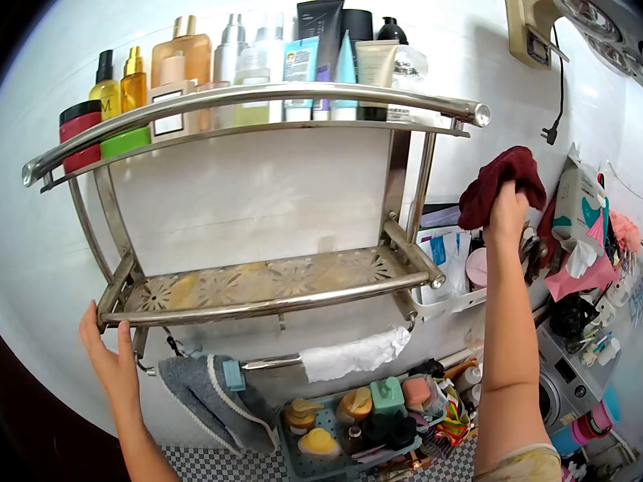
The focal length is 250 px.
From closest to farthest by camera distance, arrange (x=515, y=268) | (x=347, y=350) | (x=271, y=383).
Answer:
(x=515, y=268), (x=347, y=350), (x=271, y=383)

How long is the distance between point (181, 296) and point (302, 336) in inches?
12.26

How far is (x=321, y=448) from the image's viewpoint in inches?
15.84

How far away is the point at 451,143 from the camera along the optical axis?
1.185 feet

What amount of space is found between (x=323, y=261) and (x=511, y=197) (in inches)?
11.11

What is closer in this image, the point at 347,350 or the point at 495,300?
the point at 495,300

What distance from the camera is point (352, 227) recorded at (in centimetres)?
39.6

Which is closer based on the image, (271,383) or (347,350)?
(347,350)

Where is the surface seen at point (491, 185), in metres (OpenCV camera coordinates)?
(0.204, -0.070, 0.243)

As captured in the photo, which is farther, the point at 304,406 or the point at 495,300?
the point at 304,406

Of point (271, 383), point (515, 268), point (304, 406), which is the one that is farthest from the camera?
point (271, 383)

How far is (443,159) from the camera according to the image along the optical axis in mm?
372

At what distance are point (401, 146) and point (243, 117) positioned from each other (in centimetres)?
24.0

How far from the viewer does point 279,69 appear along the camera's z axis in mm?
220

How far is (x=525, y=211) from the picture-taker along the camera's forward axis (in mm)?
224

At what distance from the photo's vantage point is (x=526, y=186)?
22.4 centimetres

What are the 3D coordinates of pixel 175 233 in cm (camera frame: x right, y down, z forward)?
(-22.4, -1.3, 32.9)

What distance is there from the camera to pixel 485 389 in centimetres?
22.7

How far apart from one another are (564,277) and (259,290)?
958 millimetres

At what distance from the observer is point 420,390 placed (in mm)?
584

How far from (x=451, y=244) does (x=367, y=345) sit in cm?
23.7

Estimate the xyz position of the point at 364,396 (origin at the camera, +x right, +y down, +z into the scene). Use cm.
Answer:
(8.1, 31.3, 42.2)

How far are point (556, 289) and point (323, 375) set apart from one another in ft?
2.656
